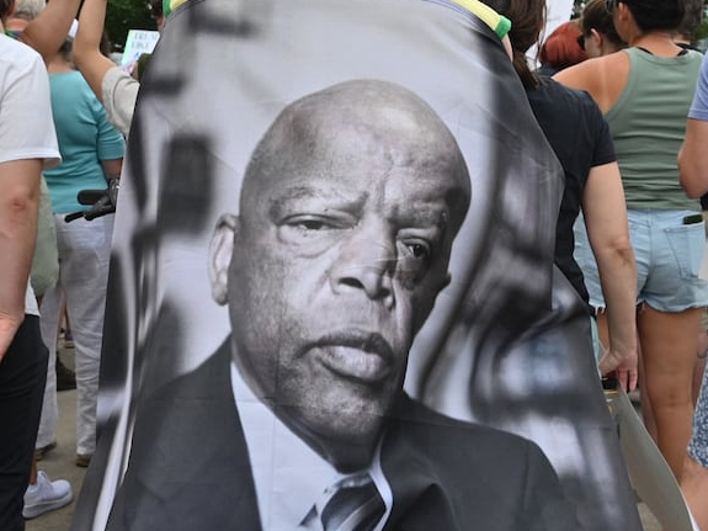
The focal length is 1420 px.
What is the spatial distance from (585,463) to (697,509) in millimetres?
1943

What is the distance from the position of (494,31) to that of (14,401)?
201 centimetres

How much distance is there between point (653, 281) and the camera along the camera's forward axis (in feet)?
15.5

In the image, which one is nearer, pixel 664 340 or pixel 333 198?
pixel 333 198

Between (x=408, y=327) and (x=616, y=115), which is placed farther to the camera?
(x=616, y=115)

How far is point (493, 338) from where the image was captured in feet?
6.45

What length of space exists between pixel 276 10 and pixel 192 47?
128mm

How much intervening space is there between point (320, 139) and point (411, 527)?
1.73 feet

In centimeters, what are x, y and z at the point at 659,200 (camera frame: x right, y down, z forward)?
(103, -22, 482)

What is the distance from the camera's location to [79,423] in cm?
574

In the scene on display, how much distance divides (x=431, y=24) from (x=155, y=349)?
1.90ft

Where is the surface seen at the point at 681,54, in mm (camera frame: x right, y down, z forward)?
(1106, -712, 4820)

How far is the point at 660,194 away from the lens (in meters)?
4.82

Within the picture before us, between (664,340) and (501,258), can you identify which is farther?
(664,340)

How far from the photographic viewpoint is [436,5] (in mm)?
1956

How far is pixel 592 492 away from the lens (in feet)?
6.52

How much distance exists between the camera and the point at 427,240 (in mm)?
1911

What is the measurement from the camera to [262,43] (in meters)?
1.93

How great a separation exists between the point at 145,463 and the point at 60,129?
400 cm

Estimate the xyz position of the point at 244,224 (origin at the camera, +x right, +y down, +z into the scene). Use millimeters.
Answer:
(-146, -54, 1895)

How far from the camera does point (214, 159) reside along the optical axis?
1922mm
